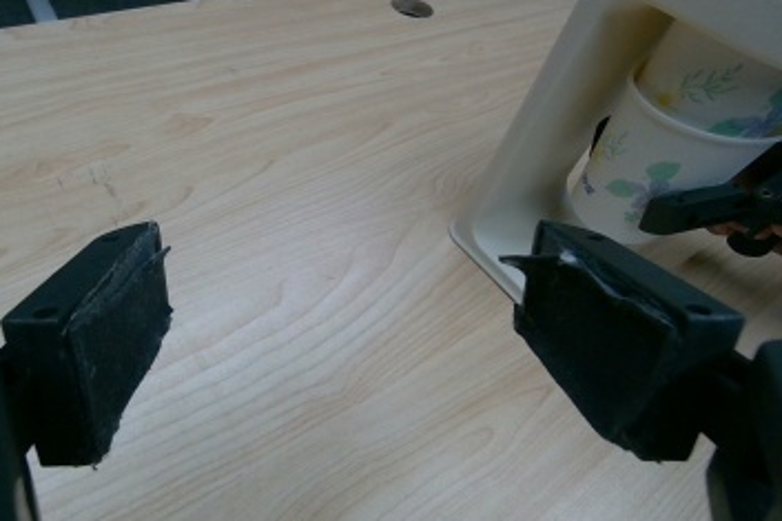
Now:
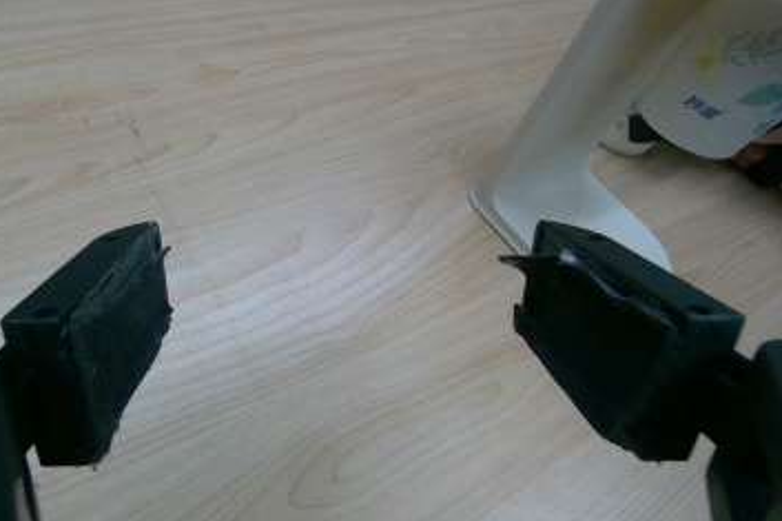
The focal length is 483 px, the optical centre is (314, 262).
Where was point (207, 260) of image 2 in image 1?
[187, 321]
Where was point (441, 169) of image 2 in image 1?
[421, 204]
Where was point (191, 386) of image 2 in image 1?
[176, 457]
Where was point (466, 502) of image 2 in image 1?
out of view
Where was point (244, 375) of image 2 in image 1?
[230, 441]
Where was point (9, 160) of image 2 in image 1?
out of view
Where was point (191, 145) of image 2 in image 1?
[167, 200]
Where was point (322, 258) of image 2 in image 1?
[304, 308]
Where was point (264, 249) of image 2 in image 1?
[245, 304]
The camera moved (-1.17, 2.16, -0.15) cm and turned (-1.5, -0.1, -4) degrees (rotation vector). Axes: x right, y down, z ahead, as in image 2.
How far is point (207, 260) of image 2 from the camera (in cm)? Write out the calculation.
In image 1: (187, 321)
Lens distortion: small
Without the rotation = (187, 321) rotated by (1.5, 0.1, 4) degrees = (185, 299)
Disparity in y = 299 - 260 = 39 px
Pixels from centre = 299 - 262 = 37 px
Depth = (focal length * move down - pixels from centre * move ahead) / disparity = (483 * 2.16 - 37 * (-0.15)) / 39 = (1043.28 - (-5.55)) / 39 = 1048.83 / 39 = 26.9 cm
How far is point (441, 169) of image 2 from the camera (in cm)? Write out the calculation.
In image 1: (421, 204)
Lens distortion: small
Without the rotation = (421, 204) rotated by (1.5, 0.1, 4) degrees = (426, 199)
Disparity in y = 199 - 169 = 30 px
Pixels from centre = 199 - 262 = -63 px
Depth = (focal length * move down - pixels from centre * move ahead) / disparity = (483 * 2.16 - (-63) * (-0.15)) / 30 = (1043.28 - 9.45) / 30 = 1033.83 / 30 = 34.5 cm
